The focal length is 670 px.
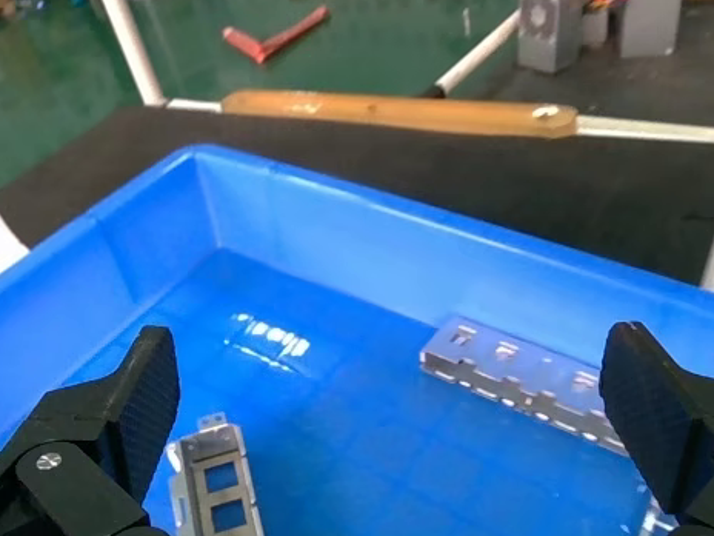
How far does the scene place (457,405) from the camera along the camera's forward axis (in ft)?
1.02

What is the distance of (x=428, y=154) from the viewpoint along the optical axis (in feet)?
1.89

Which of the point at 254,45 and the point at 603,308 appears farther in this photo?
the point at 254,45

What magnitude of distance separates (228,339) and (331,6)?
4.65m

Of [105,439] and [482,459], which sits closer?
[105,439]

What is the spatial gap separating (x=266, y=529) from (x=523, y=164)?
1.207 feet

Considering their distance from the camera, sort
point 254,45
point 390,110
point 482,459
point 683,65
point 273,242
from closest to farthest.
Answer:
point 482,459 → point 273,242 → point 390,110 → point 683,65 → point 254,45

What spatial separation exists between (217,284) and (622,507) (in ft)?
0.83

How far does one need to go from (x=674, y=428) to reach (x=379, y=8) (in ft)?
15.78

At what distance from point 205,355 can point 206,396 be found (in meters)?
0.03

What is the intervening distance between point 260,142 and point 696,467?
22.56 inches

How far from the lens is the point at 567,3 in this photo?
1.17 m

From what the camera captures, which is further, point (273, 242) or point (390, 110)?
point (390, 110)

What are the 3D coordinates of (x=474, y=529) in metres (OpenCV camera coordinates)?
(0.047, 0.105, 0.263)

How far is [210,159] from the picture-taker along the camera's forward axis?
1.319ft

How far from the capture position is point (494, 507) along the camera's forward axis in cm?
26.9

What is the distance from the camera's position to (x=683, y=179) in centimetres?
48.6

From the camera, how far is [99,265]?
36.1 centimetres

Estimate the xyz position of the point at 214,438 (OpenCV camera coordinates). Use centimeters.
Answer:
(-6.1, 7.4, 28.4)

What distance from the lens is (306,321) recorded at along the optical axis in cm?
37.0

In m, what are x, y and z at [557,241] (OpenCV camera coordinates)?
(0.134, -0.018, 0.453)

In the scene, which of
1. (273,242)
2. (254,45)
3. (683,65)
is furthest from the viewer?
(254,45)

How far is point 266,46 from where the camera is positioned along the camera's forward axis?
4185 millimetres
